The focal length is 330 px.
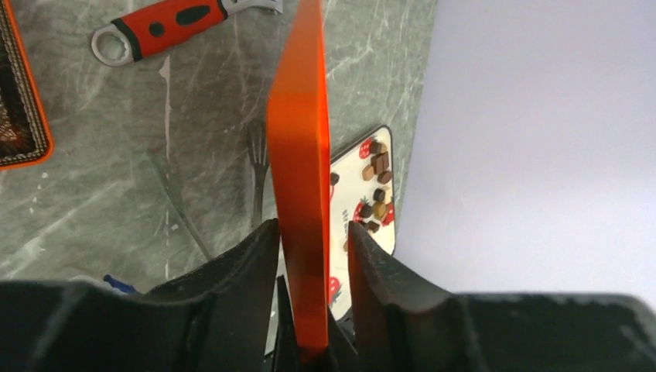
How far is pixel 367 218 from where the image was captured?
70.2 centimetres

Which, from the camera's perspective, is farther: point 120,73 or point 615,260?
point 615,260

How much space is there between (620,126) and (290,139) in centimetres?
72.4

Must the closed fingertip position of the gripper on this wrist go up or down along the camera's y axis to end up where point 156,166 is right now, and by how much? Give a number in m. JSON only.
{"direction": "up", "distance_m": 0.040}

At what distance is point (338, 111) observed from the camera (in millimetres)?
546

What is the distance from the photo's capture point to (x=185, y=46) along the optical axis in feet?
1.08

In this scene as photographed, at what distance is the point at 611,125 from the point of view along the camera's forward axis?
0.59 meters

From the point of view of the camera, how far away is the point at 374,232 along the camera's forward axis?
717mm

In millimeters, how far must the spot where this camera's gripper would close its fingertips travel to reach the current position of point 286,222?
29

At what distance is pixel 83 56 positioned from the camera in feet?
0.88

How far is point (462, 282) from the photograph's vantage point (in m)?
0.79

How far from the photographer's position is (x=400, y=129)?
732 millimetres

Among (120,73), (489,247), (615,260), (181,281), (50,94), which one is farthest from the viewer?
(489,247)

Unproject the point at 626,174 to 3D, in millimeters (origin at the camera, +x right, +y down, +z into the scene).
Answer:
(531, -24, 585)

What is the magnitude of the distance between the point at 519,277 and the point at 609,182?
252mm

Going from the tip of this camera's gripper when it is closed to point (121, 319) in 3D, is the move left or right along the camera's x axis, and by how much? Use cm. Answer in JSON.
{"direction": "left", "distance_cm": 2.0}

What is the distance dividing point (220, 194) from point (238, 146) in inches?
2.46

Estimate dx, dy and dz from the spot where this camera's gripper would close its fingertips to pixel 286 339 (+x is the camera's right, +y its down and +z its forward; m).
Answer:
(-0.015, 0.063, 0.028)

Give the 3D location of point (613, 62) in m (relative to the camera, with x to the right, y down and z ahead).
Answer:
(0.503, -0.220, 0.579)

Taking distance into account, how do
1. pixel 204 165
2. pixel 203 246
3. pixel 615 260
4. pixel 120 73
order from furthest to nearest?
pixel 615 260 → pixel 203 246 → pixel 204 165 → pixel 120 73

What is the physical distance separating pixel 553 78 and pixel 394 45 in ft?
1.02

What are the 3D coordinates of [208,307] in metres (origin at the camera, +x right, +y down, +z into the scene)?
(-0.022, 0.022, 0.063)

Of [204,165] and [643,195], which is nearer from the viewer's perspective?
[204,165]

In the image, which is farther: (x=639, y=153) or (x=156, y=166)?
(x=639, y=153)

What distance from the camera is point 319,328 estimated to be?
6.72 inches

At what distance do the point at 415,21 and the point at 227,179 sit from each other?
0.52 metres

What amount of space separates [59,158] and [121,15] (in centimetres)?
13.0
